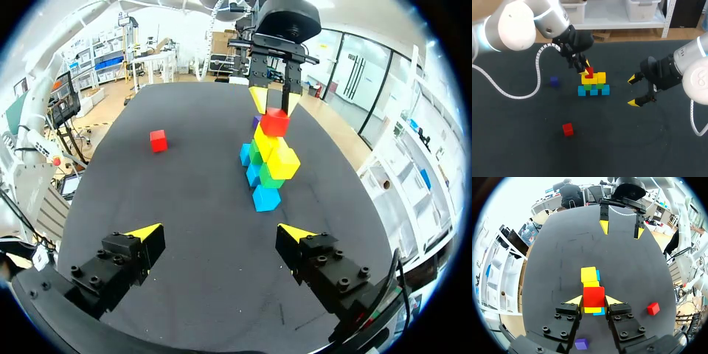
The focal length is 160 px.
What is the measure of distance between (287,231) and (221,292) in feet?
0.433

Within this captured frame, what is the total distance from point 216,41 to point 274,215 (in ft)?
12.523

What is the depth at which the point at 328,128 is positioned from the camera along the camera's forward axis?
7.269ft

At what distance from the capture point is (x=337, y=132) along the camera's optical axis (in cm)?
221.7

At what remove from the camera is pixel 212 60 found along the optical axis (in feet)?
9.399

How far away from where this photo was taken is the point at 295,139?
37.8 centimetres

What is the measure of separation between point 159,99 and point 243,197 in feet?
1.437

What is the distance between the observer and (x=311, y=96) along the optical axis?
11.194ft

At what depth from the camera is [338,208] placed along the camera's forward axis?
24.7cm

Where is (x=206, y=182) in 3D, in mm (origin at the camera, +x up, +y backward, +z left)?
(-17, -254, 31)

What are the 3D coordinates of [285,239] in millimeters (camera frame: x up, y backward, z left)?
(-42, -86, -37)

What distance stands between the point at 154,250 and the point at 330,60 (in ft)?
16.590

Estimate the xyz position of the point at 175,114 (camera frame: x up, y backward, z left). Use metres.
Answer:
(0.156, -0.389, 0.136)

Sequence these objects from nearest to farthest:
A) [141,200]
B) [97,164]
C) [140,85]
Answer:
[141,200], [97,164], [140,85]

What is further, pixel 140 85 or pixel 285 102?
pixel 140 85

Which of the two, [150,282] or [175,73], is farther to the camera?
[175,73]

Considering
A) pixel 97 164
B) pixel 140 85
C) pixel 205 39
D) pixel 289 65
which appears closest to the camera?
pixel 289 65

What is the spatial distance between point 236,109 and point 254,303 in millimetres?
464

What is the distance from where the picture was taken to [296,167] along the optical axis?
18.3 cm

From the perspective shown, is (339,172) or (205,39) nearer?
(339,172)

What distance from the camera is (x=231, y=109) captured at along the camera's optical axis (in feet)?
1.441

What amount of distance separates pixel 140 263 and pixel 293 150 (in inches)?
14.41

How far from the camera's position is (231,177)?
0.268 meters
